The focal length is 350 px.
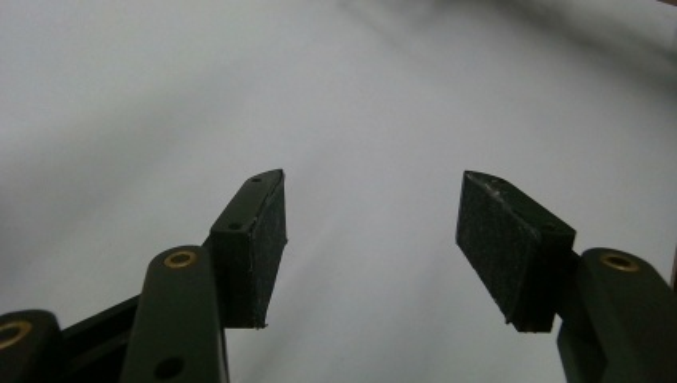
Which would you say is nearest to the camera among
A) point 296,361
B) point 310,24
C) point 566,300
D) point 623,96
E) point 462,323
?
point 566,300

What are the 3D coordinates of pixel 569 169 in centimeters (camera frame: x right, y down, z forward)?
(15.5, -1.5, 23.1)

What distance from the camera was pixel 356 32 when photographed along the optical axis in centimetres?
23.9

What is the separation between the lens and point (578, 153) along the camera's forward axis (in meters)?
0.239

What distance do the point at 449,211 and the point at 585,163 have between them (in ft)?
0.390

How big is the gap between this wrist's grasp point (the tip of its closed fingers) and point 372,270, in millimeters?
71

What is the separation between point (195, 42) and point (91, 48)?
2.13 inches

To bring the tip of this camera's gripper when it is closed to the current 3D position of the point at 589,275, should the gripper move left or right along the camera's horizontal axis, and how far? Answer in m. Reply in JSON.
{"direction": "right", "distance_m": 0.037}

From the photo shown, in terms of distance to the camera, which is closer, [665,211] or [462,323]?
[462,323]

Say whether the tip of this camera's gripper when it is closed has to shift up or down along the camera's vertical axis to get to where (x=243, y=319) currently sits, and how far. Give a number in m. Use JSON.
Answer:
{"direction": "down", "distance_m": 0.027}

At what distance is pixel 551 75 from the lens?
0.874 ft

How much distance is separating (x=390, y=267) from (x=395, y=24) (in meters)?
0.178

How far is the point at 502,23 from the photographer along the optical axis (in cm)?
28.0

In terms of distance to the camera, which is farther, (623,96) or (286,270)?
(623,96)

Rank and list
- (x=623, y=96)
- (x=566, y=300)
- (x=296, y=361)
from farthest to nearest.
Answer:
(x=623, y=96)
(x=296, y=361)
(x=566, y=300)

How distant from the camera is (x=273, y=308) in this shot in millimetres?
154

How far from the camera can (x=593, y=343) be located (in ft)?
0.206

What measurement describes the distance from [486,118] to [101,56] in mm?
234

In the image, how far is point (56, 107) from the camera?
0.170 meters

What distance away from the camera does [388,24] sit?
250mm

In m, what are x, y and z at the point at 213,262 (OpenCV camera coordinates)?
(-0.026, 0.015, 0.073)

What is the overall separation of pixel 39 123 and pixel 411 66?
213 millimetres

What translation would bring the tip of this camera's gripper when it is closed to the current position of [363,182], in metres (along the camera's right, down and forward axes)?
(0.004, -0.007, 0.080)

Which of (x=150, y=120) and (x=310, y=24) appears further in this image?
(x=310, y=24)

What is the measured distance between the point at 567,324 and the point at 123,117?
20.0 centimetres

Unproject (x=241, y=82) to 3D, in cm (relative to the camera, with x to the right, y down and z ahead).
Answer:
(-5.6, -6.4, 20.2)

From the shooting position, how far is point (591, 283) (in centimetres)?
6.3
